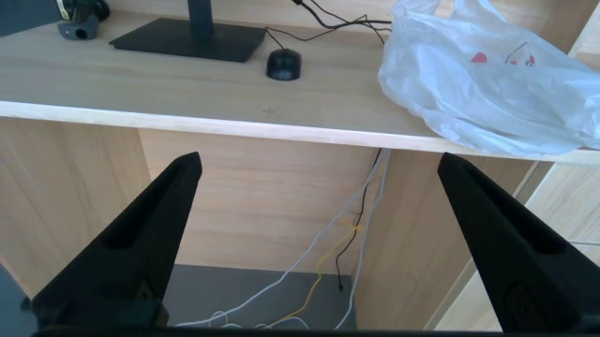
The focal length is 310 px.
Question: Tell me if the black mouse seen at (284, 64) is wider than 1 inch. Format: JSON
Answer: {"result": true}

